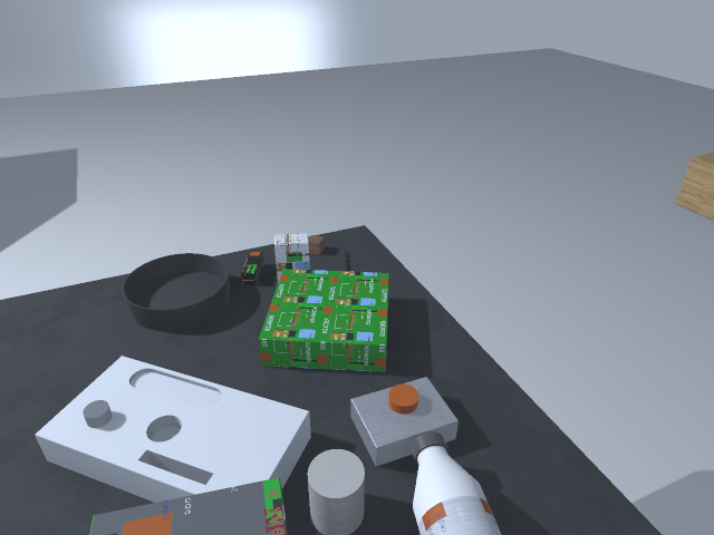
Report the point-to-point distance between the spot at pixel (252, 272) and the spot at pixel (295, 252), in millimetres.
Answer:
66 millimeters
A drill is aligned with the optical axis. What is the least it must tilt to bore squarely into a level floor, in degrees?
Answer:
58°
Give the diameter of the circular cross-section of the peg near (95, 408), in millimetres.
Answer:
21 millimeters
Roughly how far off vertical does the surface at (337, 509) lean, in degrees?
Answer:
0°
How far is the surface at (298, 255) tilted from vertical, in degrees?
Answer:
0°
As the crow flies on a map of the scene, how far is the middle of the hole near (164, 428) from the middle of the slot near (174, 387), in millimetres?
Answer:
50 millimeters
